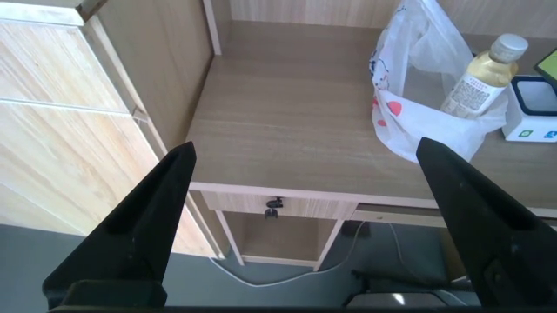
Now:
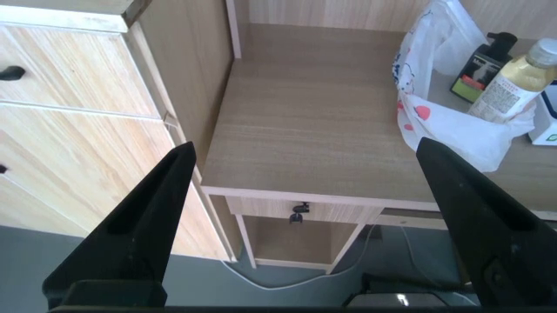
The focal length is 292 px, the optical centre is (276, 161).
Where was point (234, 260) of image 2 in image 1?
[222, 257]
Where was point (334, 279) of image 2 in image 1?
[323, 276]
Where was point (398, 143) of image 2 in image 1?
[371, 138]
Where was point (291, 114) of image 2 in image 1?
[268, 110]
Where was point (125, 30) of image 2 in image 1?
[82, 24]
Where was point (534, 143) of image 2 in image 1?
[507, 138]
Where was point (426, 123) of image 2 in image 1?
[398, 118]
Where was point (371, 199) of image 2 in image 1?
[346, 194]
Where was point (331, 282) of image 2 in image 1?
[320, 279]
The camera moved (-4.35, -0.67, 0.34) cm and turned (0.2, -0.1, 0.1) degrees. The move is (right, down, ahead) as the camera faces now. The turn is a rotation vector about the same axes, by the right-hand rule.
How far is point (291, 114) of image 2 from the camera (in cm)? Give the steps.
Same point in image 1: (268, 110)
Lens distortion: small
Corrected for the turn = (268, 110) rotated by (-0.2, 0.1, -0.1) degrees = (268, 111)
Disparity in x = 268 - 291 = -23 px
Pixels from centre = 268 - 276 = -8 px
Depth = (focal length * move right - pixels from centre * move ahead) / disparity = (292 * (-4.35) - (-8) * 0.34) / (-23) = (-1270.2 - (-2.72)) / (-23) = -1267.48 / (-23) = 55.1 cm
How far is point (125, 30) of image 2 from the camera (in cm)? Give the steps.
Same point in image 1: (82, 24)
Lens distortion: small
Corrected for the turn = (82, 24) rotated by (-0.2, 0.1, -0.1) degrees = (83, 26)
Disparity in x = 83 - 125 = -42 px
Pixels from centre = 83 - 276 = -193 px
Depth = (focal length * move right - pixels from centre * move ahead) / disparity = (292 * (-4.35) - (-193) * 0.34) / (-42) = (-1270.2 - (-65.62)) / (-42) = -1204.58 / (-42) = 28.7 cm
